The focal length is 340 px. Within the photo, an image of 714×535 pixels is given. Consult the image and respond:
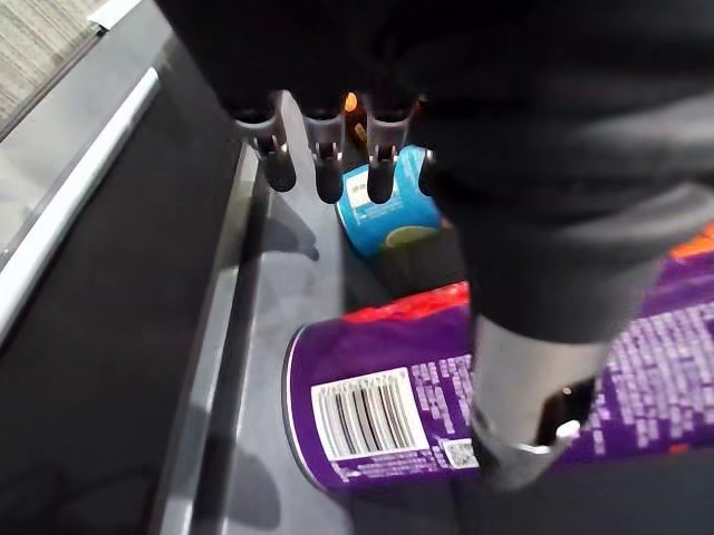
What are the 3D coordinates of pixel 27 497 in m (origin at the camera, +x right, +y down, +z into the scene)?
(-0.082, 0.053, 0.079)

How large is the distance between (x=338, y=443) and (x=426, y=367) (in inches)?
1.63

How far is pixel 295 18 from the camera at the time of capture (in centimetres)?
6.2

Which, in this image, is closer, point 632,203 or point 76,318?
point 632,203

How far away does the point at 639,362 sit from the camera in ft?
0.31

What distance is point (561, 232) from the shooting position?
5.0 centimetres

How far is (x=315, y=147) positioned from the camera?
15.2 cm

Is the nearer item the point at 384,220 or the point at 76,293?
the point at 76,293

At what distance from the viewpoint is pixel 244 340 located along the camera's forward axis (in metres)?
0.12

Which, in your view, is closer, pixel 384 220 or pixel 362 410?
pixel 362 410

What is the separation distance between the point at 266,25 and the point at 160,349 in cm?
10.1

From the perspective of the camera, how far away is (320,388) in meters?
0.12

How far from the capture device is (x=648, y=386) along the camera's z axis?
9.3cm

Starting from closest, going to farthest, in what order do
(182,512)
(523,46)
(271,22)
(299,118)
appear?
(523,46) < (271,22) < (182,512) < (299,118)

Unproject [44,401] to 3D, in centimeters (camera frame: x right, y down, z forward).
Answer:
(-9.1, 3.5, 9.4)

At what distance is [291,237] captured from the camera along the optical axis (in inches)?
6.61

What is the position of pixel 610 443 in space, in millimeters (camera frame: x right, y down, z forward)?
(70, 48, 98)

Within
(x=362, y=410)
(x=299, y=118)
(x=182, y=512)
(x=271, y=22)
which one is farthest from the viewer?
(x=299, y=118)

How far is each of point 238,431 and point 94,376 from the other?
4.7 centimetres

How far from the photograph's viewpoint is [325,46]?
65 millimetres

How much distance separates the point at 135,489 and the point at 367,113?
14.5cm

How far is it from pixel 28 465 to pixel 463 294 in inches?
5.28

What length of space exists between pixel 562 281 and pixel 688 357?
0.231ft
